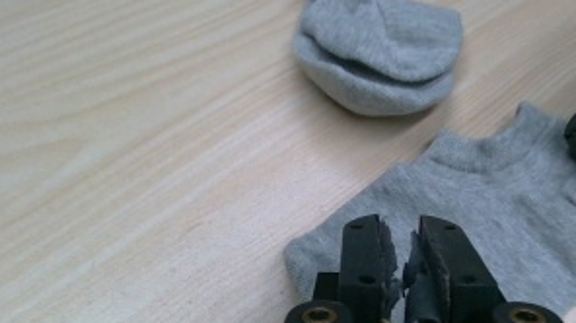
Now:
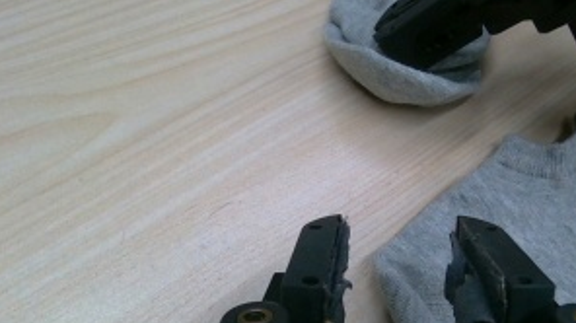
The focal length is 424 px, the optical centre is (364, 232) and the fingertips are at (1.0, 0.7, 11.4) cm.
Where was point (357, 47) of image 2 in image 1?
[323, 64]
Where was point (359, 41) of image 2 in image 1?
[334, 48]
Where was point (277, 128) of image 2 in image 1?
[246, 144]
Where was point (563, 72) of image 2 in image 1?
[539, 70]
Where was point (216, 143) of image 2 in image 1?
[186, 163]
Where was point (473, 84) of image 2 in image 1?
[443, 92]
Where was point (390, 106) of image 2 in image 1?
[359, 117]
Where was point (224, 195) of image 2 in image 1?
[194, 216]
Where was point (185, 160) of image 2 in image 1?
[155, 182]
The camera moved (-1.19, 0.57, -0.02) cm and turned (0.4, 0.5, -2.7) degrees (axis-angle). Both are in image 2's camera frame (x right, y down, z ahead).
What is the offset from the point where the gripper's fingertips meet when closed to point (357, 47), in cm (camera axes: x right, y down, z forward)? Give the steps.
Match in image 1: (323, 64)
Lens distortion: small
Without the rotation = (323, 64) rotated by (-0.4, -0.5, 2.7) degrees = (327, 65)
Disparity in x = 327 - 357 = -30 px
Pixels from centre = 327 - 364 = -37 px
Depth = (focal length * move right - pixels from centre * move ahead) / disparity = (424 * (-1.19) - (-37) * (-0.02)) / (-30) = (-504.56 - 0.74) / (-30) = -505.3 / (-30) = 16.8 cm
Right of the camera = (x - centre x) * depth / focal length = (357 - 364) * 16.8 / 424 = -0.3 cm
Down from the camera = (y - centre y) * depth / focal length = (47 - 232) * 16.8 / 424 = -7.3 cm
From the fingertips = (right, down, depth) - fingertips = (-0.3, -7.3, 16.8) - (1.0, 0.7, 11.4) = (-1.3, -8.0, 5.4) cm
Between the fingers? no
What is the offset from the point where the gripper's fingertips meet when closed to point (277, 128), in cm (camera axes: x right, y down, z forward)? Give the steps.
Match in image 1: (246, 144)
Lens distortion: small
Without the rotation = (246, 144) rotated by (-0.4, -0.5, 2.7) degrees = (246, 141)
Disparity in x = 246 - 277 = -31 px
Pixels from centre = 246 - 364 = -118 px
Depth = (focal length * move right - pixels from centre * move ahead) / disparity = (424 * (-1.19) - (-118) * (-0.02)) / (-31) = (-504.56 - 2.36) / (-31) = -506.92 / (-31) = 16.4 cm
Right of the camera = (x - centre x) * depth / focal length = (277 - 364) * 16.4 / 424 = -3.4 cm
Down from the camera = (y - centre y) * depth / focal length = (128 - 232) * 16.4 / 424 = -4.0 cm
From the fingertips = (right, down, depth) - fingertips = (-3.4, -4.0, 16.4) - (1.0, 0.7, 11.4) = (-4.4, -4.7, 5.0) cm
Between the fingers? no
